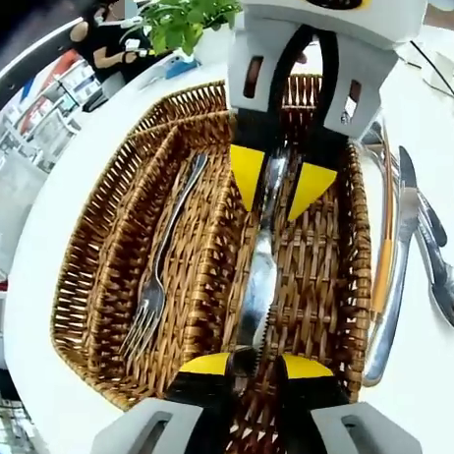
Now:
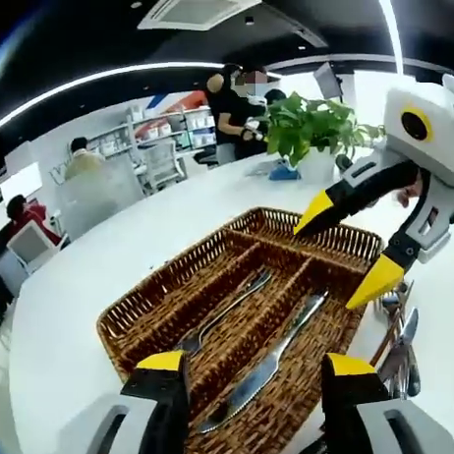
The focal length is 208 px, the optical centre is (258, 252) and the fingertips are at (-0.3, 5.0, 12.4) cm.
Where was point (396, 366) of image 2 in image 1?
[415, 218]
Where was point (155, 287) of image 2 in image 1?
[83, 252]
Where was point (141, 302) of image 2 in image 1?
[78, 281]
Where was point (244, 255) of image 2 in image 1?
[163, 147]
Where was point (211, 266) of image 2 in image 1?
[133, 186]
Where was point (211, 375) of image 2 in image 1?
[200, 328]
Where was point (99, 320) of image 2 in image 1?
[53, 339]
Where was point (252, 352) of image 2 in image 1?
[231, 260]
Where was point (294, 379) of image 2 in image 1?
[306, 271]
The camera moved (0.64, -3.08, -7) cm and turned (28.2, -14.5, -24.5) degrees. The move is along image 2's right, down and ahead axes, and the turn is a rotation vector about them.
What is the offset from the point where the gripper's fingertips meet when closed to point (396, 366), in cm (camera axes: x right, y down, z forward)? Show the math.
Match in image 1: (415, 218)
Lens distortion: large, but it has little effect on this depth
With the camera's turn undone = (415, 218) rotated by (-28.2, 14.5, 24.5) degrees = (530, 448)
Disparity in x = 530 - 396 = 134 px
Pixels from centre = 530 - 258 = 272 px
Depth = (focal length * move right - pixels from centre * move ahead) / disparity = (208 * 0.64 - 272 * (-7)) / 134 = (133.12 - (-1904)) / 134 = 2037.12 / 134 = 15.2 cm
Right of the camera: about 14.0 cm
Down from the camera: about 11.6 cm
Offset = (right, down, depth) - fingertips = (14.0, 11.6, 15.2) - (-0.3, 5.0, 12.4) = (14.3, 6.6, 2.8) cm
Between the fingers? no
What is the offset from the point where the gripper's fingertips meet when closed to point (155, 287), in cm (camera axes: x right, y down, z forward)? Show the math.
Match in image 1: (83, 252)
Lens distortion: too large to triangulate
Estimated depth: about 26.8 cm
Right of the camera: about -14.6 cm
Down from the camera: about 4.9 cm
Offset = (right, down, depth) - fingertips = (-14.6, 4.9, 26.8) - (-0.3, 5.0, 12.4) = (-14.3, -0.1, 14.4) cm
Between the fingers? no
